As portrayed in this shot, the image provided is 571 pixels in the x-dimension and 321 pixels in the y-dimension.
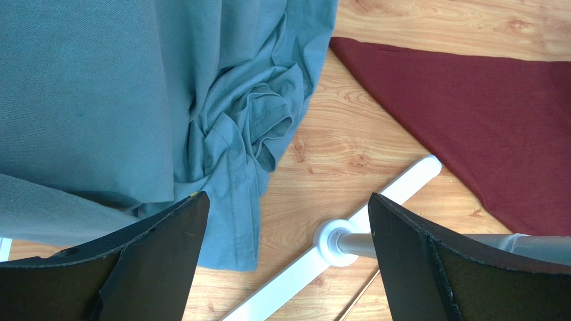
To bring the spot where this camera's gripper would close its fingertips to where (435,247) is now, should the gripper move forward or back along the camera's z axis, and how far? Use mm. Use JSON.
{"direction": "back", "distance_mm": 67}

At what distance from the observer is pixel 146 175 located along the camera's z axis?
21.3 cm

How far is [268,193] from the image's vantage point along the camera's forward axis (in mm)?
379

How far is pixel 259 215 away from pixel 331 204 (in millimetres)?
100

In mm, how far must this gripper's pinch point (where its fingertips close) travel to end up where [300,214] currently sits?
238

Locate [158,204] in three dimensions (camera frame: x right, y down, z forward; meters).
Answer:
(-0.138, 0.044, 0.302)

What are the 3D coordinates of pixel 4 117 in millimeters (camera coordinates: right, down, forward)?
(-117, -19, 118)

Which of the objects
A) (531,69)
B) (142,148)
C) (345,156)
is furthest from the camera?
(531,69)

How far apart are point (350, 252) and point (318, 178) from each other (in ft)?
0.383

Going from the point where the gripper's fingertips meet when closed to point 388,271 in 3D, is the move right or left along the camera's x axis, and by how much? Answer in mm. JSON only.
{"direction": "right", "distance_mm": 42}

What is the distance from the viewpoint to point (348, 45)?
17.34 inches

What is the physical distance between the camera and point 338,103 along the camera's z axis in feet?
1.403

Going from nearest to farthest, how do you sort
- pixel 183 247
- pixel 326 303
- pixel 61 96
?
1. pixel 183 247
2. pixel 61 96
3. pixel 326 303

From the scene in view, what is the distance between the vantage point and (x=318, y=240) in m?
0.357

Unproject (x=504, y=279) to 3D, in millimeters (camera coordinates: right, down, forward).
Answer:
(42, 23, 56)

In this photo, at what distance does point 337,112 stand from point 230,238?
0.230 metres

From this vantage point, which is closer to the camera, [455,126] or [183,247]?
[183,247]

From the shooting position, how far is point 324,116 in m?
0.419

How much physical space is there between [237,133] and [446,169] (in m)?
0.317

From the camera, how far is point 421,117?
0.446m

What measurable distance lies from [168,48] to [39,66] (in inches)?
4.63

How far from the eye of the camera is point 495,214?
43.4 centimetres

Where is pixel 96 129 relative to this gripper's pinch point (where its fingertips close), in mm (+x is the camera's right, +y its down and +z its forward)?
(-109, -38, 13)

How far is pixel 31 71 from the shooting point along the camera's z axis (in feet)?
0.390

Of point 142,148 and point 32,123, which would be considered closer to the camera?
point 32,123

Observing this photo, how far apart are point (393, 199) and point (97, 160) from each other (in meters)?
0.339
